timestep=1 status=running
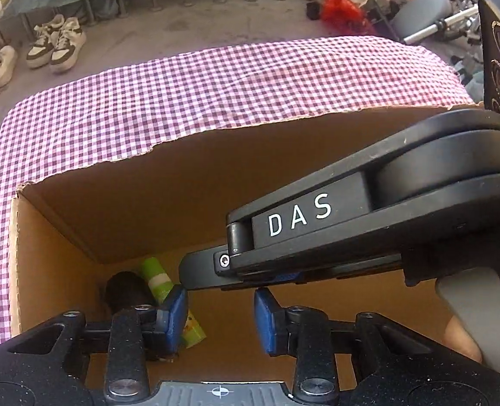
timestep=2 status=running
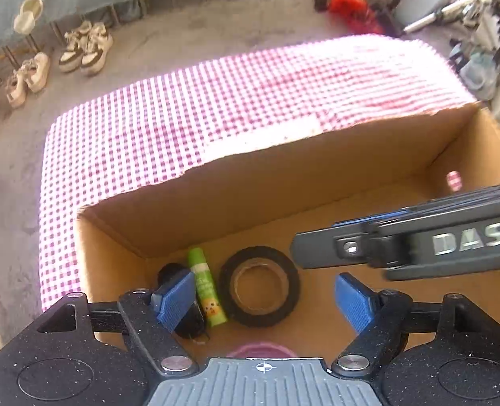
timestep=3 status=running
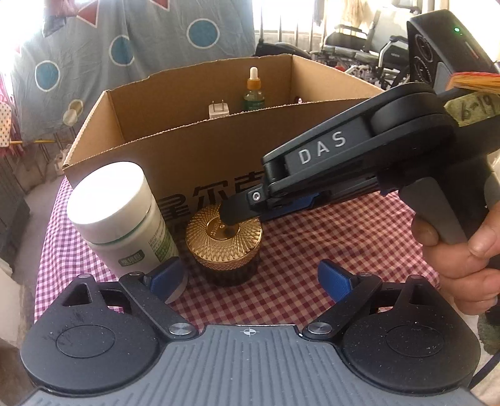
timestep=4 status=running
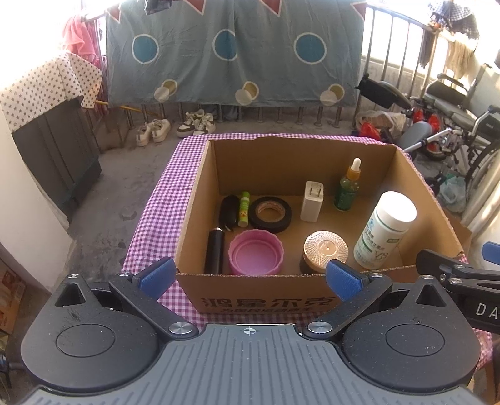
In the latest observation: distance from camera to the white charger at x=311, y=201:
325 millimetres
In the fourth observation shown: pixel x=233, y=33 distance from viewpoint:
1089 millimetres
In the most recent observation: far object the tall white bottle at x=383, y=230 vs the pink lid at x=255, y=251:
The pink lid
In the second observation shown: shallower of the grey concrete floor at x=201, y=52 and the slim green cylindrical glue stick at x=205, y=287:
The slim green cylindrical glue stick
